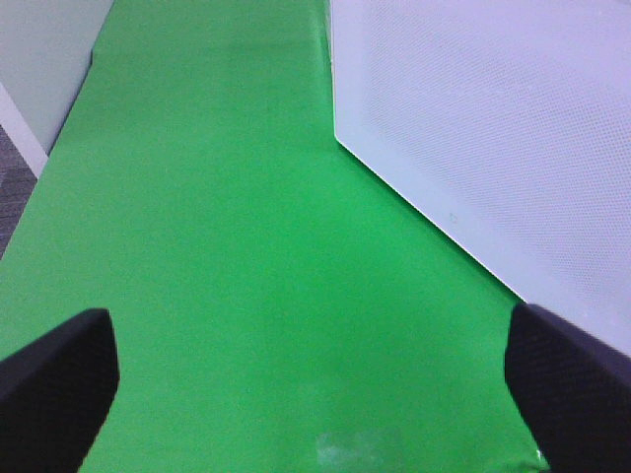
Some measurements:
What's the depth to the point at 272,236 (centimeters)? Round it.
Its depth is about 48 centimeters.
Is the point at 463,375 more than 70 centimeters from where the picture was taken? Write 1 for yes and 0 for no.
0
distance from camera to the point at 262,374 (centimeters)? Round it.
Maybe 38 centimeters.
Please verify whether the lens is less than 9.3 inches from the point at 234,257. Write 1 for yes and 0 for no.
0
